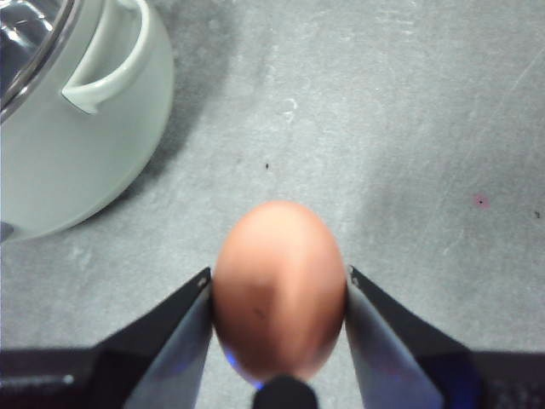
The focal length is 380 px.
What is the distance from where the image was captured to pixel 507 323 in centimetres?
25.2

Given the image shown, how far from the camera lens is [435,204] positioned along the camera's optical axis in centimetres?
27.9

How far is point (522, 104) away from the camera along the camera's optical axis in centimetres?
28.7

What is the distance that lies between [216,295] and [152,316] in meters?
0.023

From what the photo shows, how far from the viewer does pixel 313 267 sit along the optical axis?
0.107 metres

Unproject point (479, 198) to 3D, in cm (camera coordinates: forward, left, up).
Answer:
(27.5, -14.3, 0.3)

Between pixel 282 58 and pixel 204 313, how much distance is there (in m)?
0.272

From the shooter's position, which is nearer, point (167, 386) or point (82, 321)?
point (167, 386)

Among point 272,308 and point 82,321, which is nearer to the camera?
point 272,308

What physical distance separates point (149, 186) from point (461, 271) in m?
0.247

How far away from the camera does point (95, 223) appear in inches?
12.54

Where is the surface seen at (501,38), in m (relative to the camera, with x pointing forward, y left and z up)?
(0.303, -0.175, 0.130)

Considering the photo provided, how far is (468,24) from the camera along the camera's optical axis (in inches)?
12.25

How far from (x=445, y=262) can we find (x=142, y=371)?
240mm

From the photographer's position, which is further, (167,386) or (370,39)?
(370,39)

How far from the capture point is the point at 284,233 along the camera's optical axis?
11.2 cm

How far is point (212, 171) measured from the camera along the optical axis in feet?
1.032
